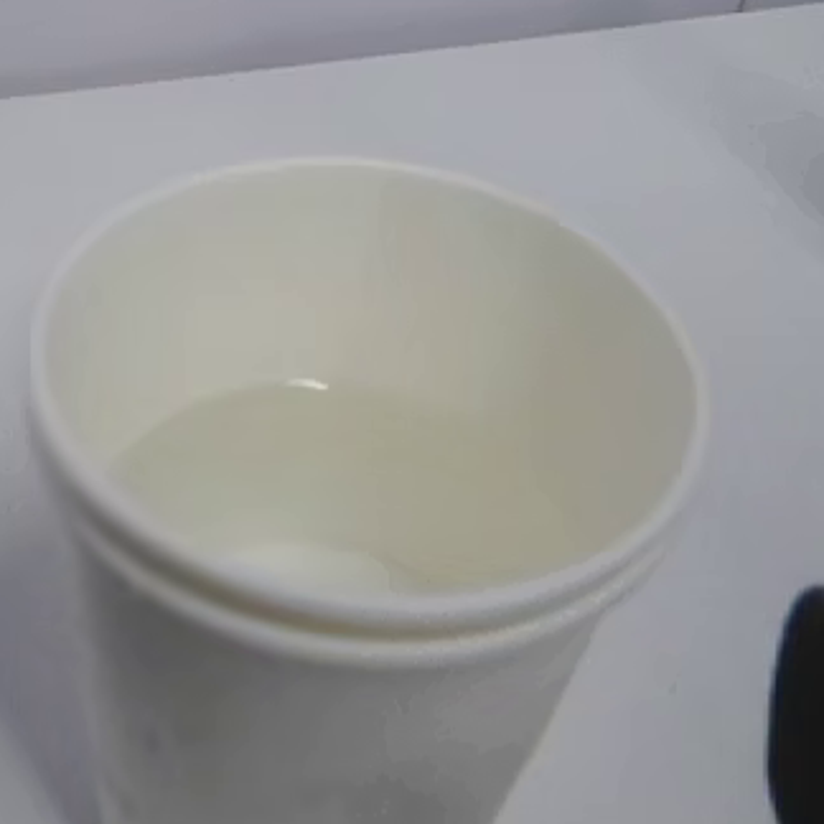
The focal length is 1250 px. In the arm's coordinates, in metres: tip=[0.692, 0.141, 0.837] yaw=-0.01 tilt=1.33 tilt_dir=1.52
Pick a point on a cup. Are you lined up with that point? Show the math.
Cup: at (314, 743)
Going straight down, the gripper lands: below the picture
Offset right in the picture ~ -0.006 m
Offset up in the picture ~ -0.011 m (measured parallel to the ground, though from here the point appears above the landing spot)
Picture right, in the arm's axes = (cos(yaw), sin(yaw)) = (cos(-0.01), sin(-0.01)) = (1.000, -0.010)
Picture up, in the arm's axes = (-sin(yaw), cos(yaw)) = (0.010, 1.000)
Move = offset right * picture right + offset up * picture up = -0.006 * (1.000, -0.010) + (-0.011) * (0.010, 1.000) = (-0.006, -0.011) m
Goal = tip + move = (0.692, 0.141) + (-0.006, -0.011) = (0.686, 0.130) m
Length of the move = sqrt((-0.006)**2 + (-0.011)**2) = 0.013 m
Lined up (within 0.02 m)? 0.013 < 0.02, so yes
